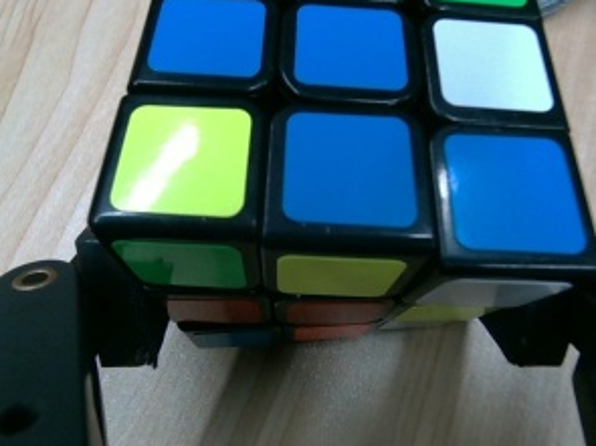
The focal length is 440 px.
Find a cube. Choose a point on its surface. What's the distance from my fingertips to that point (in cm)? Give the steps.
Where the fingertips would meet: at (324, 229), depth ≈ 11.2 cm
Cube: at (348, 218), depth ≈ 4.8 cm
Forward = object depth − fingertip depth = 4.8 − 11.2 = -6.4 cm
Right of the fingertips ≈ -0.4 cm
Down from the fingertips ≈ -0.5 cm
Total distance = √(forward² + right² + down²) = √((-6.4)² + (-0.4)² + (-0.5)²) = 6.4 cm
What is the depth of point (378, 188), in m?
0.050
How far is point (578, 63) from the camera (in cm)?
12.6
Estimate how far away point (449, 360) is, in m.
0.096
